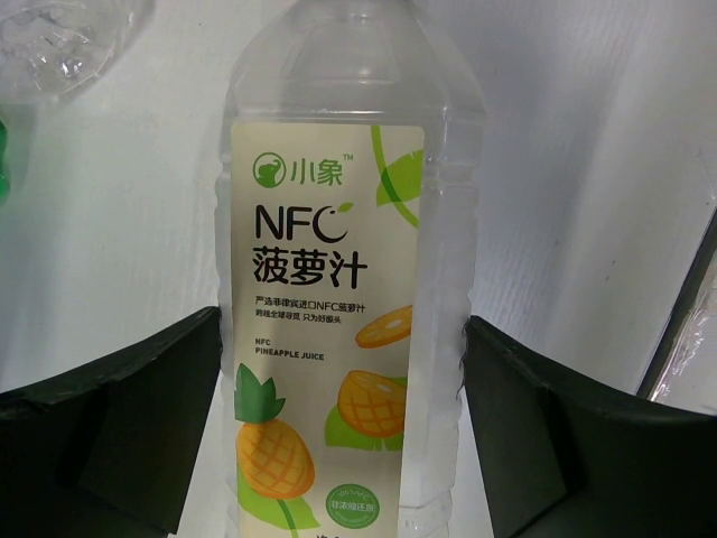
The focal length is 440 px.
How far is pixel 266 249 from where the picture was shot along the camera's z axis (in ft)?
0.398

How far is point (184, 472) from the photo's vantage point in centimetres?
11.7

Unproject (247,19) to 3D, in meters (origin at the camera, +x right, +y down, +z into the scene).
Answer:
(-0.046, -0.105, 0.181)

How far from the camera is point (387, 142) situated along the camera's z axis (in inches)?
4.49

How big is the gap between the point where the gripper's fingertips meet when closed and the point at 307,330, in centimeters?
2.6

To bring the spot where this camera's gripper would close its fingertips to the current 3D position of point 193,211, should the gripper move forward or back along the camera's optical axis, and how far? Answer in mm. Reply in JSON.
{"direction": "forward", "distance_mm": 50}

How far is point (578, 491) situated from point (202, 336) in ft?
0.332

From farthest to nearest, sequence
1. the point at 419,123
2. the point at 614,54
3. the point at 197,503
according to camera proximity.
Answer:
the point at 197,503
the point at 614,54
the point at 419,123

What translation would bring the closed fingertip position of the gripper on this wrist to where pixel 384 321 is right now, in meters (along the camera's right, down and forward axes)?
(0.013, -0.003, -0.026)

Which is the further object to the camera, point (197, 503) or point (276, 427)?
point (197, 503)

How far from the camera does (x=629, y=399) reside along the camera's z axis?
77 mm

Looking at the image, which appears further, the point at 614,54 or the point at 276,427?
the point at 614,54

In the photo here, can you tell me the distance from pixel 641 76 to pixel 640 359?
0.411 feet

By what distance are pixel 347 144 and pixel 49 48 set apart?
0.161m

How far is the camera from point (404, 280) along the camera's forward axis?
0.396 feet

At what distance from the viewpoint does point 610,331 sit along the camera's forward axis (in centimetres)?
20.3

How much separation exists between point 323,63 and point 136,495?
0.117 metres

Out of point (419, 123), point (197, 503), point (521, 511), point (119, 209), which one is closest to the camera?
point (521, 511)

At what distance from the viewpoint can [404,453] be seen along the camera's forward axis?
13.1cm

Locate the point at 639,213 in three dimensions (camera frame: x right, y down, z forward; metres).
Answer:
(0.123, -0.026, 0.191)

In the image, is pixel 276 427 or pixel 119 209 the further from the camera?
pixel 119 209

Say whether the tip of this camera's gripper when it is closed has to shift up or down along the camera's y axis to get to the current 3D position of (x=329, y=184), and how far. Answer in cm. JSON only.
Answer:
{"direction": "up", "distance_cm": 4.0}

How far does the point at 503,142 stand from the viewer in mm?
188

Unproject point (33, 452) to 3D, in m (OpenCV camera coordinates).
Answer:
(-0.047, 0.026, 0.063)

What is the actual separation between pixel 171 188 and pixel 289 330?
111mm

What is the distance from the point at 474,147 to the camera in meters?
0.187
